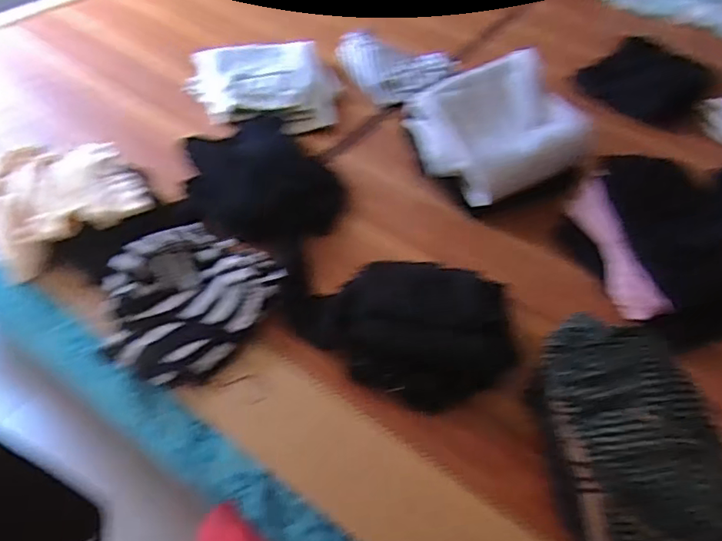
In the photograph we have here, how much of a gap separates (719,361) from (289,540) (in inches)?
29.47

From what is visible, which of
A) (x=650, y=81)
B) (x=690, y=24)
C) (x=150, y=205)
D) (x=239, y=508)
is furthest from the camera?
(x=690, y=24)

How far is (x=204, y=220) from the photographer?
83.6cm

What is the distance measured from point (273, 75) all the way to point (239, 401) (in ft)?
2.222

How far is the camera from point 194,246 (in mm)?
759

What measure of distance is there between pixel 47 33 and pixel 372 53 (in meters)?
0.730

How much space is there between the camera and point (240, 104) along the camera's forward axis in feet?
3.313

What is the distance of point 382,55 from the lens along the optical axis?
119.3 cm

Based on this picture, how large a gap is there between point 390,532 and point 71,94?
1.012 meters

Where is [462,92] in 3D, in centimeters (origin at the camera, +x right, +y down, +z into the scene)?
(17.9, -31.3, 96.9)

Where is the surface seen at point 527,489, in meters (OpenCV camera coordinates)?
(0.189, 0.249, 0.626)

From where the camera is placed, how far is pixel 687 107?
45.37 inches

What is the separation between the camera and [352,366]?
0.707 metres

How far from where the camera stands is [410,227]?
0.913m

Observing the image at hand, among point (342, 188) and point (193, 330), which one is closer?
point (193, 330)

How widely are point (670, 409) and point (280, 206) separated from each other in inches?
23.47

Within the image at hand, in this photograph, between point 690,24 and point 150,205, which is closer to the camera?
point 150,205

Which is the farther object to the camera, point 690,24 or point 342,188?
point 690,24

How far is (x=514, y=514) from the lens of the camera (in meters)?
0.615

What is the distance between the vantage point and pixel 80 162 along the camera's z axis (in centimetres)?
83.0

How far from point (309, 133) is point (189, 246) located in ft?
1.242

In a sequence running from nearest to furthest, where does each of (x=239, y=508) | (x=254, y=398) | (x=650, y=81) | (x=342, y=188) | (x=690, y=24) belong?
1. (x=239, y=508)
2. (x=254, y=398)
3. (x=342, y=188)
4. (x=650, y=81)
5. (x=690, y=24)

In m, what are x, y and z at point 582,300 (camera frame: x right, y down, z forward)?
(0.325, 0.044, 0.806)
